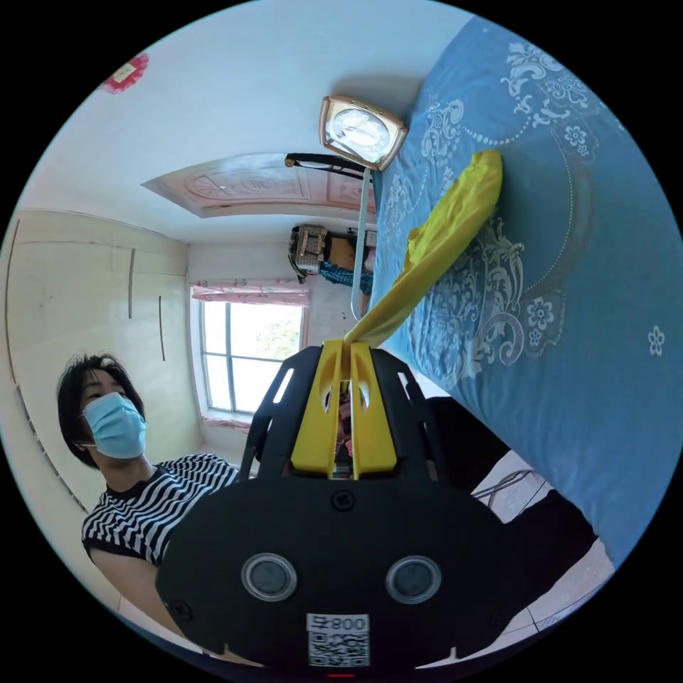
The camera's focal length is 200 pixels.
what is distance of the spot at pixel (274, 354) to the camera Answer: around 4.24 m
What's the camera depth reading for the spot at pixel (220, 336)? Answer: around 4.11 m
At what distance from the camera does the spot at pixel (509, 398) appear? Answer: around 0.25 m
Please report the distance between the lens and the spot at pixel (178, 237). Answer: around 2.69 m
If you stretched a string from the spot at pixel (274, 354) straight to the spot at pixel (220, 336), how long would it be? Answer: around 1.38 m
